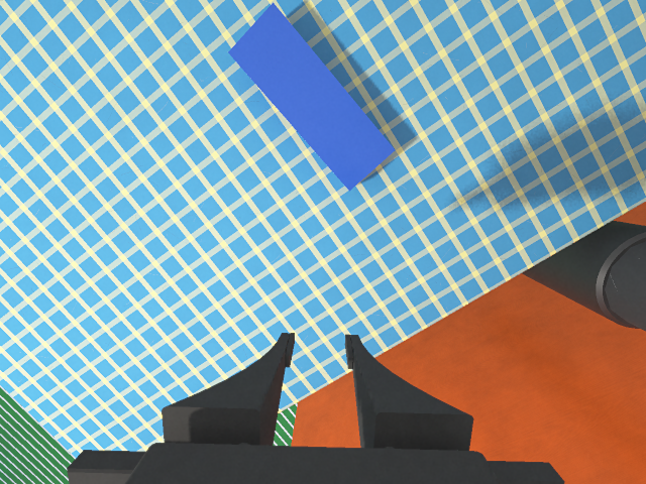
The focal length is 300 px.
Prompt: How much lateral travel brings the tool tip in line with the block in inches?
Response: 0.3 in to the left.

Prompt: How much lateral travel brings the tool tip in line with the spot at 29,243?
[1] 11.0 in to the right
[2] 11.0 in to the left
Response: [2] 11.0 in to the left

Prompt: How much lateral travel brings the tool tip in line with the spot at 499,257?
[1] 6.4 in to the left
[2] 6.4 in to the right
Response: [2] 6.4 in to the right

